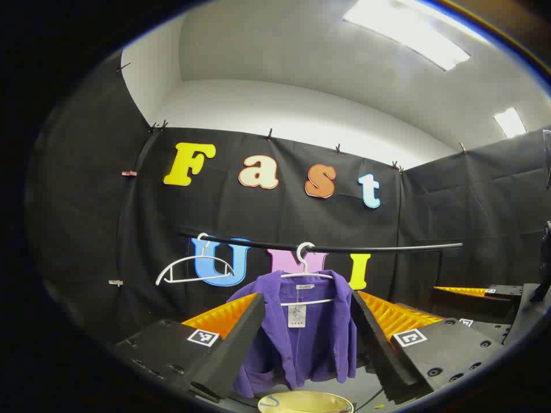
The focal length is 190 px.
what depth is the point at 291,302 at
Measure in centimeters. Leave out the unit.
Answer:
43.1
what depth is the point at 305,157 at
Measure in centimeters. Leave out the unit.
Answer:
116.1
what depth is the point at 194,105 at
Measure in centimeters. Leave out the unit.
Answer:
174.2
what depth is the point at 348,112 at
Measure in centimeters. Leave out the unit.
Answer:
184.9
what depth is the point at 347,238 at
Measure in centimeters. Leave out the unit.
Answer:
99.5
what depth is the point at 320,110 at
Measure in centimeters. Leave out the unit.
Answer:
183.2
